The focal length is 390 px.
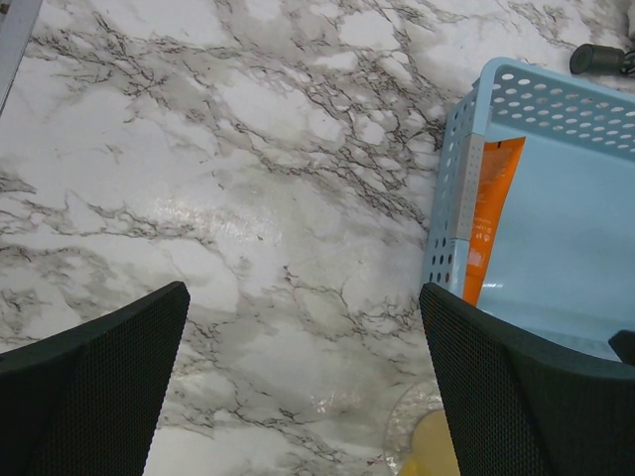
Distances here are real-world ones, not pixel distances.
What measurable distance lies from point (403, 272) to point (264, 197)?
141 mm

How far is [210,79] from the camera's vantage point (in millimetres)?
333

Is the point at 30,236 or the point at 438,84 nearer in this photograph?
the point at 30,236

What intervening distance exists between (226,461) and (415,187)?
0.29 metres

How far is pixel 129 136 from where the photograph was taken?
12.50 inches

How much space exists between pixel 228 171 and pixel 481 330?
0.28 meters

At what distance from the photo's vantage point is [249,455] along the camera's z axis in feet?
1.04

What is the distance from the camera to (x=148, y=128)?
321 mm

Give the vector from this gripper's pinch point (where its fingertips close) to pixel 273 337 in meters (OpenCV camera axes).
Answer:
(-0.033, 0.061, 0.178)

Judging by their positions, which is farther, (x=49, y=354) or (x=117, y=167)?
(x=117, y=167)

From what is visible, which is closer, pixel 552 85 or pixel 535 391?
pixel 535 391

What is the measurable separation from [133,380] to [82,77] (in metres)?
0.30

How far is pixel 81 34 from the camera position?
0.32 m

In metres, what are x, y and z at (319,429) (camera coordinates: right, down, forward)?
(-0.001, 0.159, 0.329)

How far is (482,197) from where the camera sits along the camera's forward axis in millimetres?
319

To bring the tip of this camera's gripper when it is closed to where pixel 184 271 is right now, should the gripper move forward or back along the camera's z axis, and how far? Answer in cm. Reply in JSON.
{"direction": "forward", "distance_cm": 16.9}

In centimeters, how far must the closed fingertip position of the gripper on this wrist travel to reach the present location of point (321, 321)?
19.3

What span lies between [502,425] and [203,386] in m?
0.28

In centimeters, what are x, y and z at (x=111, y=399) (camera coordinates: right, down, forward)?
(-5.3, 4.0, 9.8)

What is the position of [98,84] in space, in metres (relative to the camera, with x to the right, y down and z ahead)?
(-0.183, -0.130, 0.316)

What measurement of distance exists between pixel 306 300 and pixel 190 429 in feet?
0.46

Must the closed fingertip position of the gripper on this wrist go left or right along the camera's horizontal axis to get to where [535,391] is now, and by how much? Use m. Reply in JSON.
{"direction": "right", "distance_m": 0.046}

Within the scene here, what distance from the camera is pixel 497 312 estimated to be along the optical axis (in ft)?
1.20

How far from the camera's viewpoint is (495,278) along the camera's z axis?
0.37m

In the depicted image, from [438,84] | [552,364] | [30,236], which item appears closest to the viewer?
[552,364]

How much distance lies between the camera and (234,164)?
33.2 centimetres

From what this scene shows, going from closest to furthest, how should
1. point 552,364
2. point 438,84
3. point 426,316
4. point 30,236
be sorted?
point 552,364 < point 426,316 < point 30,236 < point 438,84
